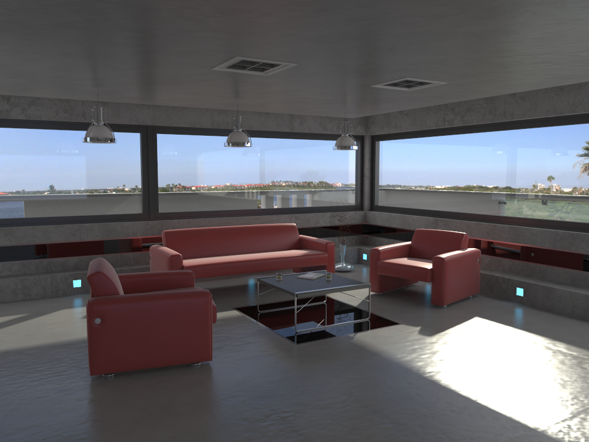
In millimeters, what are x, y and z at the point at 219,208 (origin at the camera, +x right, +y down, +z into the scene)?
(-1288, -222, 8755)

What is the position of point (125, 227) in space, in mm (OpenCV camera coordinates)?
(-2599, 102, 7853)

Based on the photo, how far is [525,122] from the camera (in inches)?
282

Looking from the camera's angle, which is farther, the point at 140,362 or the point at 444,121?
the point at 444,121

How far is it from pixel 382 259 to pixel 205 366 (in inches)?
132

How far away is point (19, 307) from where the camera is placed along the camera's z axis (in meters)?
6.54

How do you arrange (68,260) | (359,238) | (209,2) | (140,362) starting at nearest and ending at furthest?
(209,2)
(140,362)
(68,260)
(359,238)

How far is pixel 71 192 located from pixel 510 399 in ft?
21.1

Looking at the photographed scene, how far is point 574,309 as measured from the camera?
6.12m

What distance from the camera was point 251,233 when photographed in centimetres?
803

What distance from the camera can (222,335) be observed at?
5403 mm

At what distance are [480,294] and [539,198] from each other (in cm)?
157

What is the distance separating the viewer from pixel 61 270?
7434mm

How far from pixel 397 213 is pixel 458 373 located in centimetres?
535

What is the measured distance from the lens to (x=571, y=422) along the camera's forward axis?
139 inches

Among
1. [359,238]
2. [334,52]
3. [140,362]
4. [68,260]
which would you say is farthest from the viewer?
[359,238]

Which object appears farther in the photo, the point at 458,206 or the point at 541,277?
the point at 458,206

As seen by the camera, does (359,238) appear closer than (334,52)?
No

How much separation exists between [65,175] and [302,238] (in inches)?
147

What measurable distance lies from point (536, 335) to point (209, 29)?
4488 mm

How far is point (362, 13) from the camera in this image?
2981 mm

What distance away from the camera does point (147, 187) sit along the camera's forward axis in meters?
8.06

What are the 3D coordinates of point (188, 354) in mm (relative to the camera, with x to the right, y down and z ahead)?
(-926, 1168, 4473)
